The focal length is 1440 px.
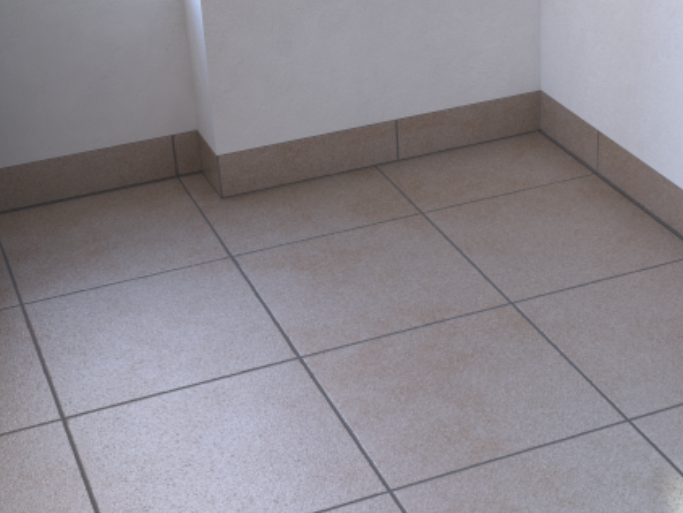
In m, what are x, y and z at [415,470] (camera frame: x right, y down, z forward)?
(0.11, 0.32, 2.15)

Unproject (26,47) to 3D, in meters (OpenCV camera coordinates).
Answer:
(-0.63, -0.42, 2.87)

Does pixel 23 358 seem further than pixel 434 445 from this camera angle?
Yes

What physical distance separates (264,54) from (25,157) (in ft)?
1.77

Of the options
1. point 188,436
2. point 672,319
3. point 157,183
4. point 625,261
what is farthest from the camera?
point 157,183

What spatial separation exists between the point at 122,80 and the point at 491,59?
0.79 m

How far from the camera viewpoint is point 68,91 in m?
2.94

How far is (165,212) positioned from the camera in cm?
296

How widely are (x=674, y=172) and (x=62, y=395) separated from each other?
120cm

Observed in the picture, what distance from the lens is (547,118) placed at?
3.17 metres

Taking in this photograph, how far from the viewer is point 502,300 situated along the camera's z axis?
2.57m

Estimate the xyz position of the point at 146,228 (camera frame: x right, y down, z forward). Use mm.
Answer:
(-390, -56, 2903)

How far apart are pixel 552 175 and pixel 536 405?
2.78 ft

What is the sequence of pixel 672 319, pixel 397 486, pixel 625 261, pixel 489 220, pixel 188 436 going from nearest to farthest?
pixel 397 486 < pixel 188 436 < pixel 672 319 < pixel 625 261 < pixel 489 220

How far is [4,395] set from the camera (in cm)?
240

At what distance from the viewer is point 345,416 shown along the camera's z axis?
7.50ft

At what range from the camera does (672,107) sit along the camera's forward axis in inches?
105

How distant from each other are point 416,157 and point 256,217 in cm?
42

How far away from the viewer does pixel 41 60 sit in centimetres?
289

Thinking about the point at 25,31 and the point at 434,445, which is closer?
the point at 434,445

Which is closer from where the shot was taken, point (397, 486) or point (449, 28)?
point (397, 486)

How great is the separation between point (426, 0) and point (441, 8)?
0.13 ft

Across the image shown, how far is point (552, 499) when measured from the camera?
2070mm
